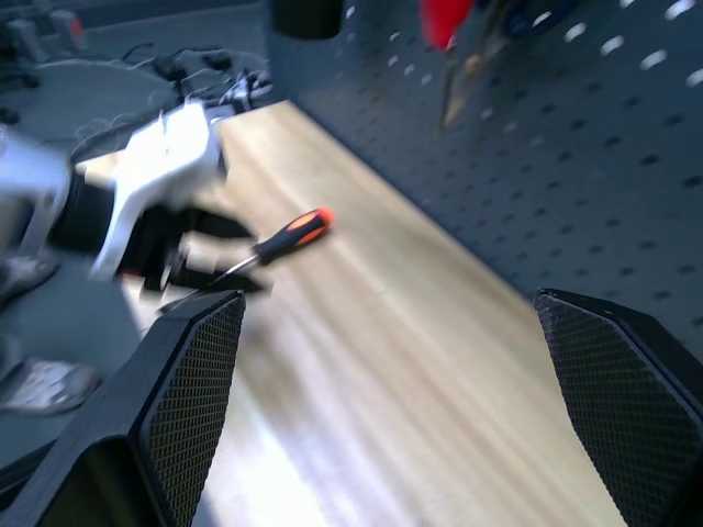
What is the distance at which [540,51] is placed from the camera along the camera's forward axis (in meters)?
0.254

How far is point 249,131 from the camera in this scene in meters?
0.572

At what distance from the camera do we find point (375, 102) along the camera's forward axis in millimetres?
442

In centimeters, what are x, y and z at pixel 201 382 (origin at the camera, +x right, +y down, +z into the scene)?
(-2.5, 2.1, 7.6)

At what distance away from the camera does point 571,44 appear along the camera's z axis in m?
0.237

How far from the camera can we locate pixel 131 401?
61mm

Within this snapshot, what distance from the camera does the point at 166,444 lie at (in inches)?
2.49

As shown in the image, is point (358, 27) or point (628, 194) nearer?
point (628, 194)

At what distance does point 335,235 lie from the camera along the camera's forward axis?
0.433 metres

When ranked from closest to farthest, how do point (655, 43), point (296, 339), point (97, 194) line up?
point (655, 43) < point (97, 194) < point (296, 339)

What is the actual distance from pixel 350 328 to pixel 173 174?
0.622ft

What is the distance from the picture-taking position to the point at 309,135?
0.562 metres

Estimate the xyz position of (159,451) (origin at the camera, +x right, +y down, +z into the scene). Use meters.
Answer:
(-0.027, 0.027, 0.062)

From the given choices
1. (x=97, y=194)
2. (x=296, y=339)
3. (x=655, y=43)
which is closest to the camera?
(x=655, y=43)

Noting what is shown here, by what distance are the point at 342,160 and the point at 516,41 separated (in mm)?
280

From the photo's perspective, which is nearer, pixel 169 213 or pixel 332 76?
pixel 169 213

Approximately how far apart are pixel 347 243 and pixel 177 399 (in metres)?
0.361

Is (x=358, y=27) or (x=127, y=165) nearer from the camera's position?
(x=127, y=165)

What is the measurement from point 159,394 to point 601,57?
0.265 meters

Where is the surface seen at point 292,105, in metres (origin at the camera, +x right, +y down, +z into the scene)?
(-0.075, -0.224, 0.614)

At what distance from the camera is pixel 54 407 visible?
0.972 meters

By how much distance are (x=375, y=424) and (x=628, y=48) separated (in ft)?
0.874
